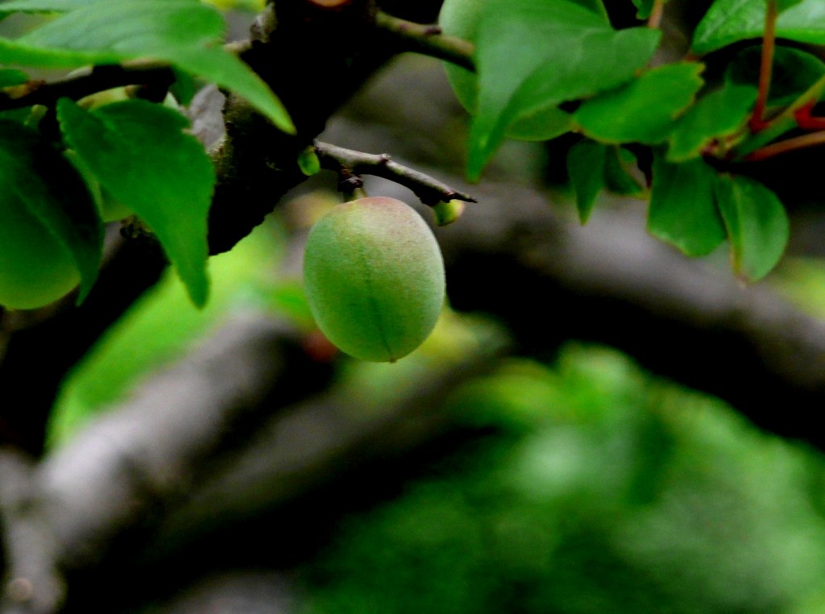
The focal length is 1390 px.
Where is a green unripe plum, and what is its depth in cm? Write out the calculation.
Position in the image: (375, 277)
Edges: (359, 198), (389, 362)
Size in pixels = sqrt((389 - 359)**2 + (362 - 198)**2) = 167 px
Actual size ~ 3.7 cm
Distance = focal length * actual size / size in pixels = 1390 * 3.7 / 167 = 30.8 cm
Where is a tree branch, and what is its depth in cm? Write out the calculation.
Position in the image: (387, 171)
Edges: (315, 147), (475, 201)
Size in pixels = sqrt((475 - 315)**2 + (201 - 147)**2) = 169 px
Actual size ~ 3.8 cm
Distance = focal length * actual size / size in pixels = 1390 * 3.8 / 169 = 31.3 cm
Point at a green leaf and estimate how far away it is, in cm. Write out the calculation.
Position in the image: (150, 176)
Edges: (66, 98), (208, 292)
Size in pixels = sqrt((208 - 66)**2 + (292 - 98)**2) = 240 px
Actual size ~ 4.6 cm
Distance = focal length * actual size / size in pixels = 1390 * 4.6 / 240 = 26.6 cm
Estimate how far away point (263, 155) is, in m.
0.321
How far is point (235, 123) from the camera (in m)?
0.322
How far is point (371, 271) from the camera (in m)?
0.308
